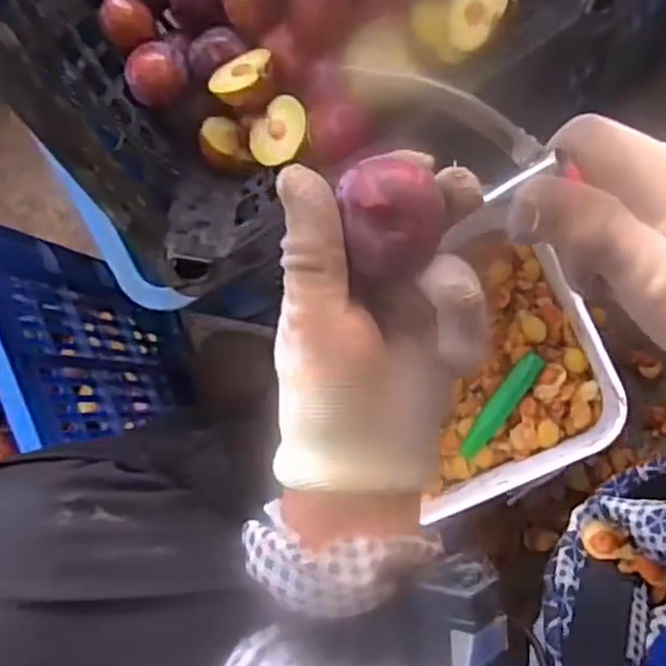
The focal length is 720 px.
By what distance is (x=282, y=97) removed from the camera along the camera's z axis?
22.03 inches

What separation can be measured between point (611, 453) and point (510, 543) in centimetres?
10.2

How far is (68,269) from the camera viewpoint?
2.337 ft

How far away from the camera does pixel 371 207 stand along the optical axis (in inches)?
11.08

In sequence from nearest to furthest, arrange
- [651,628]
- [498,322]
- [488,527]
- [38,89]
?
[651,628], [38,89], [488,527], [498,322]

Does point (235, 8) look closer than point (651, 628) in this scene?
No

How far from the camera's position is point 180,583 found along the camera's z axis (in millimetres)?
380

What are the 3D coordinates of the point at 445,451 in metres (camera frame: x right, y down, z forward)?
(0.107, 0.109, 0.644)

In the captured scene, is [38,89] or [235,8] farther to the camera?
[235,8]

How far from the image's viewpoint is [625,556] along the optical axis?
0.420 m

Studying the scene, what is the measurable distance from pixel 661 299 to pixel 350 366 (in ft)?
0.389

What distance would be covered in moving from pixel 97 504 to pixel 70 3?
15.03 inches

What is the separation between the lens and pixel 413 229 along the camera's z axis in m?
0.291

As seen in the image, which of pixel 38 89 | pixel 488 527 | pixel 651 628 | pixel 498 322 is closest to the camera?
pixel 651 628

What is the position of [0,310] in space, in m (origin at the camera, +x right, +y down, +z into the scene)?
(-0.241, -0.016, 0.583)

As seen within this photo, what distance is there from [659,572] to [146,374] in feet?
1.750

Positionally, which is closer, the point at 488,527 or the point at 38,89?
the point at 38,89

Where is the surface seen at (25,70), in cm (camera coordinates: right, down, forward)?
(-16.8, -14.8, 44.0)

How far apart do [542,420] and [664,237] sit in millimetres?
390

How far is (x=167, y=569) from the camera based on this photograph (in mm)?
378

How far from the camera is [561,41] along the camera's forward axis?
42.7 cm

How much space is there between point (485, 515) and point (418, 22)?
1.180ft

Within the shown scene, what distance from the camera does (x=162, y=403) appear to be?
774mm
